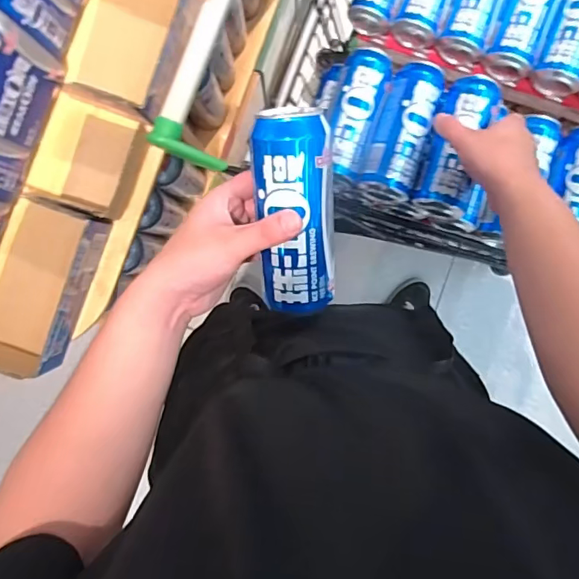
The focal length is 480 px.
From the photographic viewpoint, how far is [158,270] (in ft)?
1.239

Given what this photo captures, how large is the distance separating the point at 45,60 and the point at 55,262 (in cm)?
26.4

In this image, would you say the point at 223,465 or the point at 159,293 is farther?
the point at 159,293

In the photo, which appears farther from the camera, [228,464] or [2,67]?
[2,67]

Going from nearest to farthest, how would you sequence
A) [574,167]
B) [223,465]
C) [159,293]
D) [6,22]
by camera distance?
[223,465]
[159,293]
[6,22]
[574,167]

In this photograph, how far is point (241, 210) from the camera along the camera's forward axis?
16.41 inches

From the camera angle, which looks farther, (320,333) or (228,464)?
(320,333)

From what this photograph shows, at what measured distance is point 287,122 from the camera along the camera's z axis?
14.08 inches

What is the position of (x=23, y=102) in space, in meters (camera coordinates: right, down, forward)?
(-0.328, -0.231, 0.568)

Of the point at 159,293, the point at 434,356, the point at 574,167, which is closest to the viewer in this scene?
the point at 159,293

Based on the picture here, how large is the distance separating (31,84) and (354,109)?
399 millimetres

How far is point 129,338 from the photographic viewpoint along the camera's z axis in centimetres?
37.3

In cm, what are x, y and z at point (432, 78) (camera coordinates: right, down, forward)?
(17.4, -25.7, 57.1)

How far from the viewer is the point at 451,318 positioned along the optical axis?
144.7cm

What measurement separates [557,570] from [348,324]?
0.867 ft

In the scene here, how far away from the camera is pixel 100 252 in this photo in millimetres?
633

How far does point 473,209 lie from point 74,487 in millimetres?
533

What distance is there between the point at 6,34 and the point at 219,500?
0.529 meters

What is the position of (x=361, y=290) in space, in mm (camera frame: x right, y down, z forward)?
(208, 1, 1389)

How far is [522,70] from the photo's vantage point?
62.7 centimetres

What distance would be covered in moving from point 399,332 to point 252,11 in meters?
0.808

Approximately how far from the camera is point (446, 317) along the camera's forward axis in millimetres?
1450

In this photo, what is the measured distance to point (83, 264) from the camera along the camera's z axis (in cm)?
59.6
